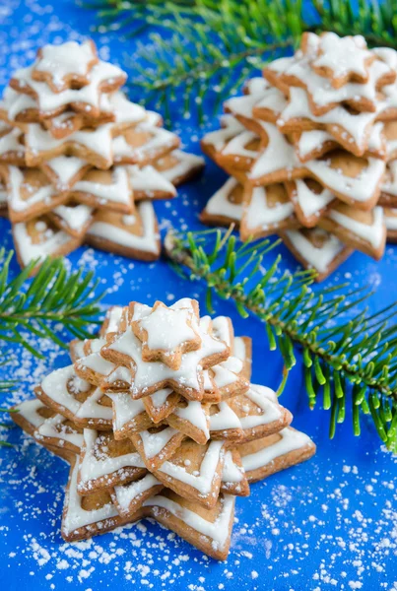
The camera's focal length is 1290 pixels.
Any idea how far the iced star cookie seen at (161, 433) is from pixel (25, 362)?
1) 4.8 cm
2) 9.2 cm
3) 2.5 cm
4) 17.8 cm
2)
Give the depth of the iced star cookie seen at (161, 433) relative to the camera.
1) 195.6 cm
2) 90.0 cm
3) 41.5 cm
3)
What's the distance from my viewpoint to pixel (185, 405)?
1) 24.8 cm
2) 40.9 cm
2)
